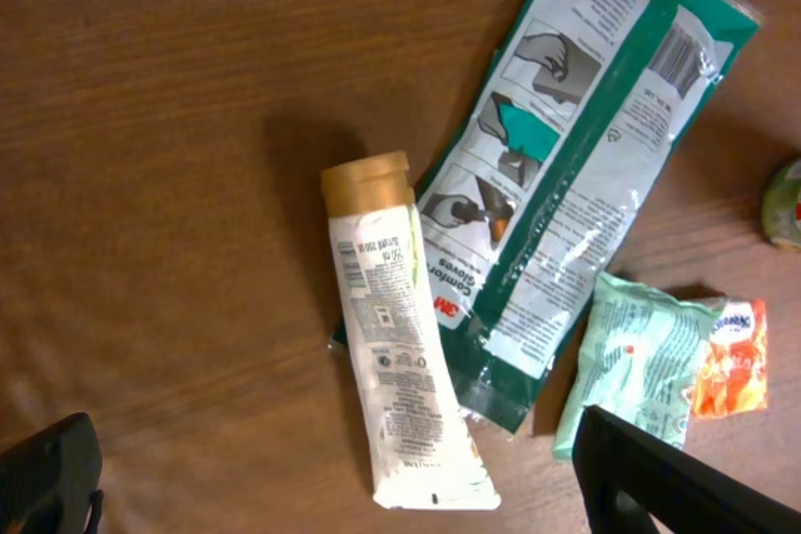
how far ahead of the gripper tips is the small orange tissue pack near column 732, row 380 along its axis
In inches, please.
7.1

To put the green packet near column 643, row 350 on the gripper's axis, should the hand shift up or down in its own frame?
down

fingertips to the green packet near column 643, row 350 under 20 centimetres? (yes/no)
No.

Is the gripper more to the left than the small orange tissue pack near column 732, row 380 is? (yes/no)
Yes.

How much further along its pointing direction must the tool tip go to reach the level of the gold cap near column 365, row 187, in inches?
6.3

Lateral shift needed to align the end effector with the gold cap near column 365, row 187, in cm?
1.3 right

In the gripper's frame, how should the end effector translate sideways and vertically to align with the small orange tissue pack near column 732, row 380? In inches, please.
10.2 right, 5.2 down

